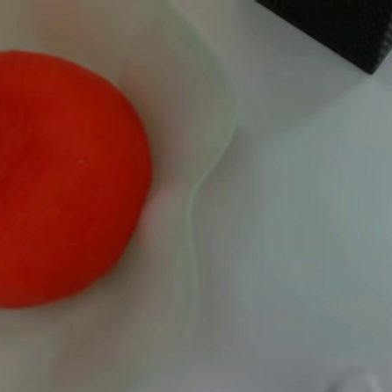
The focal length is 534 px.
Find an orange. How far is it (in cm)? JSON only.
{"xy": [53, 176], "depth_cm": 16.4}
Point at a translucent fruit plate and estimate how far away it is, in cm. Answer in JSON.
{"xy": [171, 202], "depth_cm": 16.1}
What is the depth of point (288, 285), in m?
0.21
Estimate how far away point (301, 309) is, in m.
0.20
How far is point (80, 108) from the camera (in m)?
0.17
